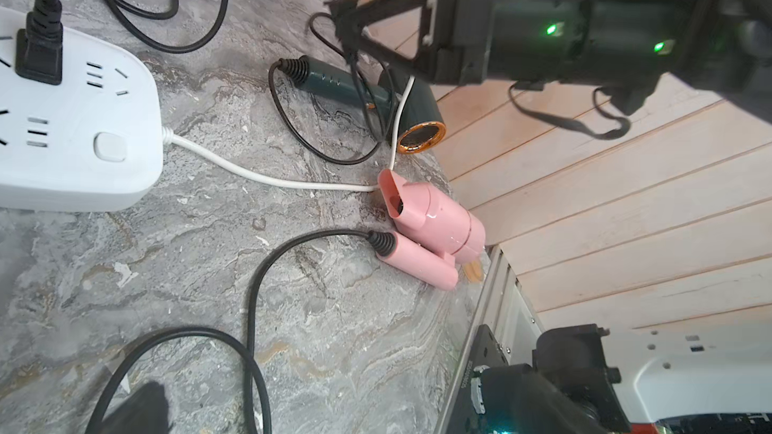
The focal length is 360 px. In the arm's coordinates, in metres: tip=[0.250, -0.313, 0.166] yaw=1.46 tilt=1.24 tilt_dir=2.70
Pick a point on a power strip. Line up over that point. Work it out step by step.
Power strip: at (31, 145)
Where the gripper would land: (139, 433)
Gap right in the image: about -0.095 m
Gap up in the image: about 0.103 m
Image right, in the arm's axes = (cos(yaw), sin(yaw)) = (cos(1.46), sin(1.46)) = (0.111, 0.994)
Image up, in the arm's axes = (-sin(yaw), cos(yaw)) = (-0.994, 0.111)
Move = gap right * image right + gap up * image up = -0.095 * (0.111, 0.994) + 0.103 * (-0.994, 0.111) = (-0.113, -0.083) m
Target = tip + move = (0.250, -0.313) + (-0.113, -0.083) = (0.137, -0.396) m
Length of the move = sqrt((-0.113)^2 + (-0.083)^2) = 0.140 m
Lined up before moving (within 0.02 m)? 0.140 >= 0.02, so no
